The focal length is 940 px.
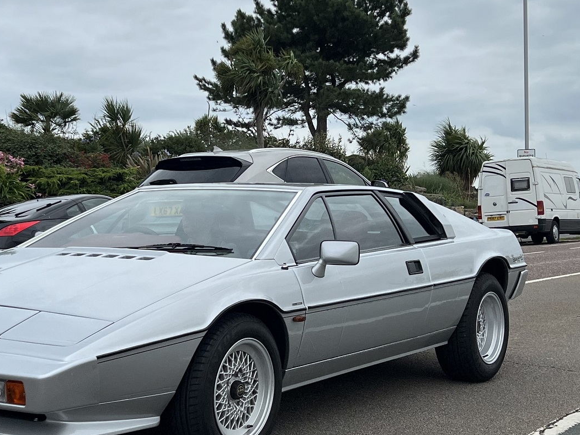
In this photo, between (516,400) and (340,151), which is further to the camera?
(340,151)

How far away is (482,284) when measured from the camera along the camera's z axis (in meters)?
6.36

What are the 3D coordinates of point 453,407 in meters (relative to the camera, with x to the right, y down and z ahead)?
(0.96, 1.11, 5.63)

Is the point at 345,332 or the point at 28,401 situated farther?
the point at 345,332

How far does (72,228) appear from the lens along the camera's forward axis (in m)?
5.41

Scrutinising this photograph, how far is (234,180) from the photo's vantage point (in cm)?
1095

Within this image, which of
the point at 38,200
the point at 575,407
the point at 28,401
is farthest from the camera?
the point at 38,200

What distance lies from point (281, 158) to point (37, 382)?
316 inches

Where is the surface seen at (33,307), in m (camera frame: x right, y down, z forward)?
(-1.11, 0.39, 4.03)

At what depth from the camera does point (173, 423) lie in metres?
4.08

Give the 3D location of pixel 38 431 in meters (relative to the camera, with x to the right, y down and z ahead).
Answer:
(-0.97, 0.82, 3.61)

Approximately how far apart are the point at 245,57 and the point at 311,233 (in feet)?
103

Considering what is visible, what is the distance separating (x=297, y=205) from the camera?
5.16m

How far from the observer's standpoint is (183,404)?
403cm

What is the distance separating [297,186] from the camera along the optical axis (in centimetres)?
521

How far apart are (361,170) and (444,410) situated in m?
28.8

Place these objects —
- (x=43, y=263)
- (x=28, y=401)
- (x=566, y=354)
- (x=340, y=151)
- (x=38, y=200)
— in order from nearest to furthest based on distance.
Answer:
(x=28, y=401), (x=43, y=263), (x=566, y=354), (x=38, y=200), (x=340, y=151)

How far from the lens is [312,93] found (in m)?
41.5

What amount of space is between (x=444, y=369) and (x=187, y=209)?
2211 millimetres

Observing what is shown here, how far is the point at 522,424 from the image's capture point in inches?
206

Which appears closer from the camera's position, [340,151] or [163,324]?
[163,324]

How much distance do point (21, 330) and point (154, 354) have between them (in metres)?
0.55

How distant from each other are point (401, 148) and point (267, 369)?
34419mm
